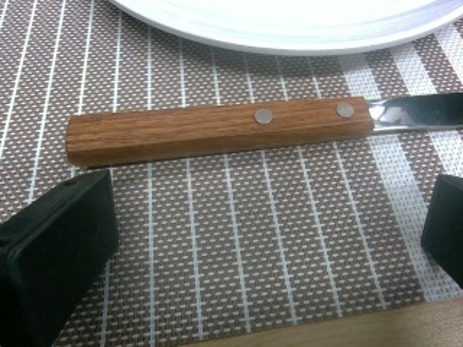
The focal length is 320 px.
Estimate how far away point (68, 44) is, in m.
0.128
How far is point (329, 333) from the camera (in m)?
0.083
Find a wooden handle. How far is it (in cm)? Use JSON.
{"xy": [110, 139], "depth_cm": 9.4}
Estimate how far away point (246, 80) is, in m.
0.121
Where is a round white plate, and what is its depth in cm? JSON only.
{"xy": [271, 26], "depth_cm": 11.9}
